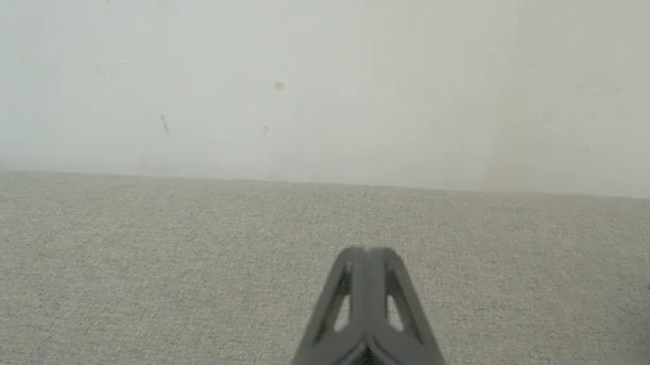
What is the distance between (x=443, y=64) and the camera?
1.613ft

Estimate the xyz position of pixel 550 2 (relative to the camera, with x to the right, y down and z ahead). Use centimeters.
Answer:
(19.8, -15.8, 45.0)

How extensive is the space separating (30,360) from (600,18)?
488 mm

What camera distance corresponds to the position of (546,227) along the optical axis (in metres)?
0.37

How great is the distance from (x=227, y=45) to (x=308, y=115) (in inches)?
3.97

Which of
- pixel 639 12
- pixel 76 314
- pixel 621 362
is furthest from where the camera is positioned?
pixel 639 12

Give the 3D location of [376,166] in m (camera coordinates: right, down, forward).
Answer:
(0.054, -0.016, 0.556)

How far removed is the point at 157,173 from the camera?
595 millimetres

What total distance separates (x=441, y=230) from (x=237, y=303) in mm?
152

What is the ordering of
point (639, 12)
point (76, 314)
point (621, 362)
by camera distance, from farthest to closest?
point (639, 12) > point (76, 314) > point (621, 362)

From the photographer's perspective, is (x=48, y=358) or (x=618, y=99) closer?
(x=48, y=358)

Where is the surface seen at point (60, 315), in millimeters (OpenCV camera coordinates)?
(-144, 73, 297)

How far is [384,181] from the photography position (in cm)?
56.2

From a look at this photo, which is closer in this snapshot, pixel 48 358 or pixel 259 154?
pixel 48 358

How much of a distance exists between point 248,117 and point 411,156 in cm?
17.1

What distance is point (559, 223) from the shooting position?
0.38 metres

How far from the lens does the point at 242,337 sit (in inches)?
10.87

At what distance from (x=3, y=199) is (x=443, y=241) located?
331mm

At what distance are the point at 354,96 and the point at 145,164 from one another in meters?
0.24

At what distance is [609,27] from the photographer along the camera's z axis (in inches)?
17.81

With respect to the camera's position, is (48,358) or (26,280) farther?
(26,280)

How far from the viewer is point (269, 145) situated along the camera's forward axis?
559mm

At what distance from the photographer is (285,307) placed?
294 millimetres
